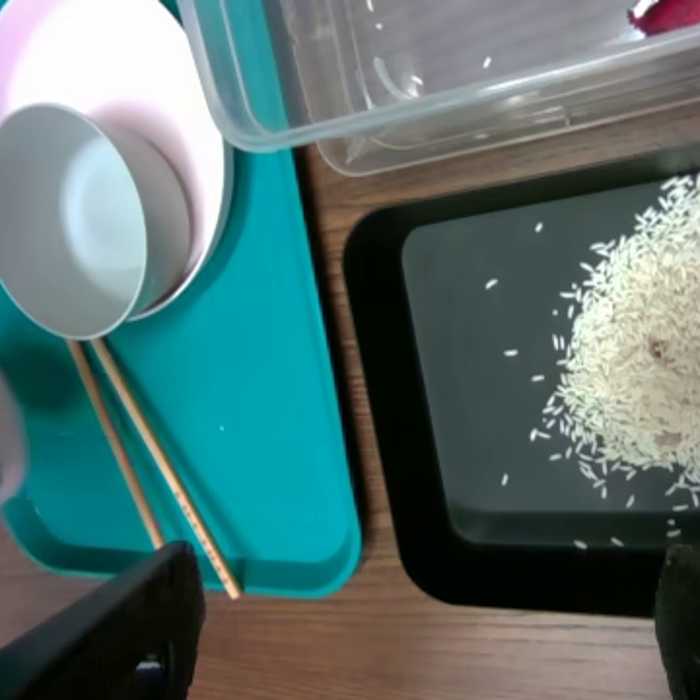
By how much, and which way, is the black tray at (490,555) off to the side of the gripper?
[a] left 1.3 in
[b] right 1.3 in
[b]
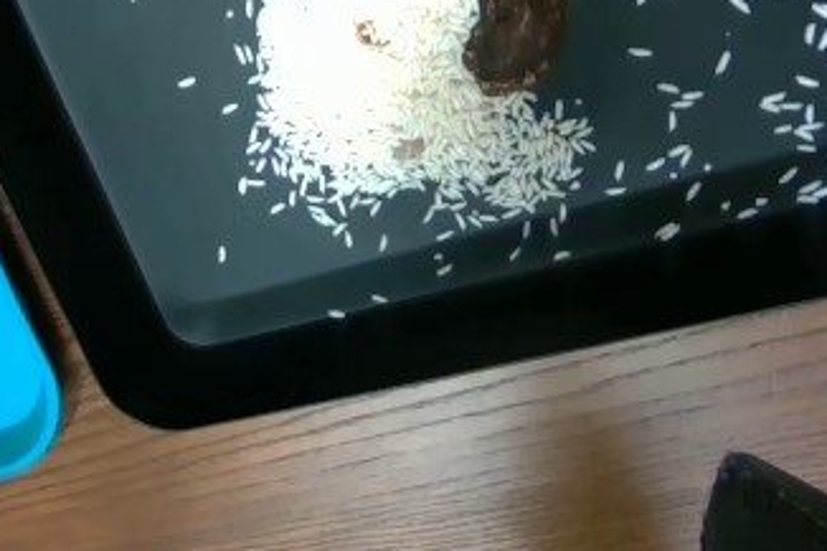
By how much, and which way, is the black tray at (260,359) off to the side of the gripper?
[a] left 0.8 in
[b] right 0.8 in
[a]
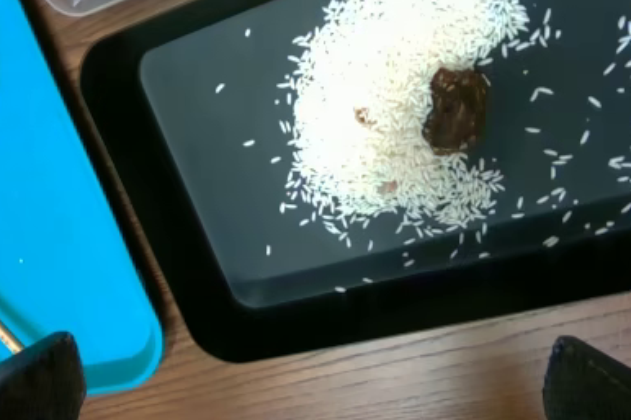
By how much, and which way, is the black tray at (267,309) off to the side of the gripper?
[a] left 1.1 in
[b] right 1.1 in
[a]
